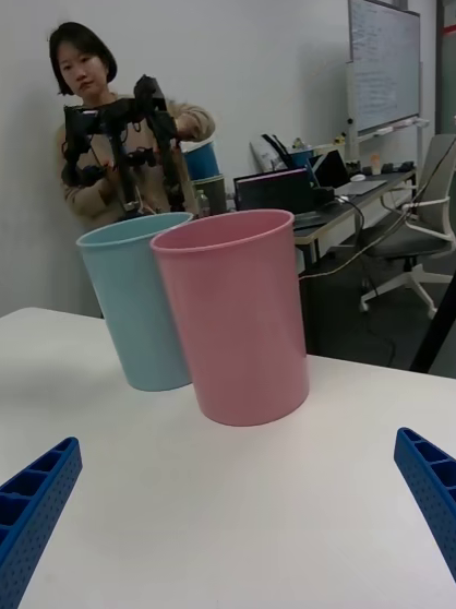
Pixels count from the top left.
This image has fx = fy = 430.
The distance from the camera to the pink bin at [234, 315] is 0.443 m.
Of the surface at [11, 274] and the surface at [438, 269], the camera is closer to the surface at [11, 274].
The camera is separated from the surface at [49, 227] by 1.609 m.
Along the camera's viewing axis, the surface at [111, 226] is 0.639 m out.
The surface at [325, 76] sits 3.072 m from the camera.
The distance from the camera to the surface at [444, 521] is 0.112 m.
